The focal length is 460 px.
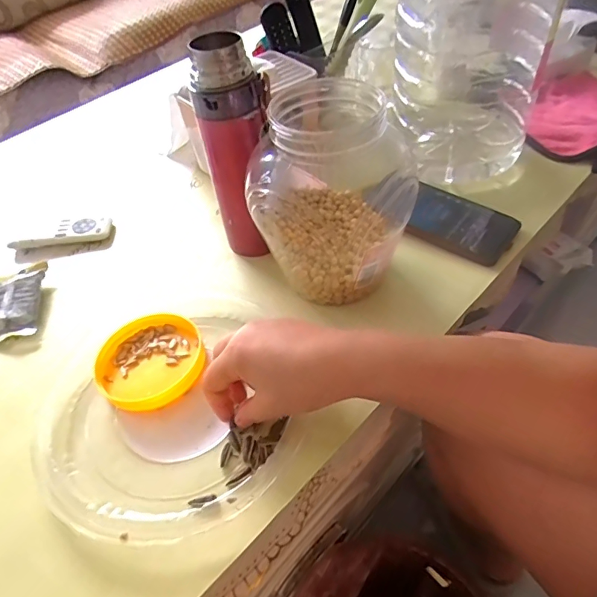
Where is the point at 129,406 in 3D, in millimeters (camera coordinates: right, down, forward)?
(-148, 94, 404)

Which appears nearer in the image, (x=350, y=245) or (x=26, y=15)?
(x=350, y=245)

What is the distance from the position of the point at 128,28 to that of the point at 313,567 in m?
1.408

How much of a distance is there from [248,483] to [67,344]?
0.843ft

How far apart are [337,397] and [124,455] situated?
0.187m

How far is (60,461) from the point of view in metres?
0.381

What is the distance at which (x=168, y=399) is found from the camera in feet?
1.341

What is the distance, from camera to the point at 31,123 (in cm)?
117.5

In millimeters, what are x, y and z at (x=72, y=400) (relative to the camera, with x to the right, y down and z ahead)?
(-206, 93, 422)

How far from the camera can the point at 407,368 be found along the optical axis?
12.54 inches

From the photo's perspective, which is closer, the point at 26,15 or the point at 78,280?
the point at 78,280

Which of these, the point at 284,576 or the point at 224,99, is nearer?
the point at 224,99

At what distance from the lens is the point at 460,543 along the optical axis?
2.613 ft

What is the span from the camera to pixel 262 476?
13.82 inches

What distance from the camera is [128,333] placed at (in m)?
0.450

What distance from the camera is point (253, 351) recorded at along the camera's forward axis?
32.6cm

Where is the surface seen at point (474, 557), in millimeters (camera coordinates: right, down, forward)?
(285, 420, 750)

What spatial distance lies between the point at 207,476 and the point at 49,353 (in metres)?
0.229

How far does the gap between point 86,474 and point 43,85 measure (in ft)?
3.764

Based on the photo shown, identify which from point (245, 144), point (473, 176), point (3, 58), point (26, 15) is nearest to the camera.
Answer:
point (245, 144)

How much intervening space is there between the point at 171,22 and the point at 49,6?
0.432 metres

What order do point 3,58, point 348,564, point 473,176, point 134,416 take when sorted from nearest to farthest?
point 134,416 < point 348,564 < point 473,176 < point 3,58

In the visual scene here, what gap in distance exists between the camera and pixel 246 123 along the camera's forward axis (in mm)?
425
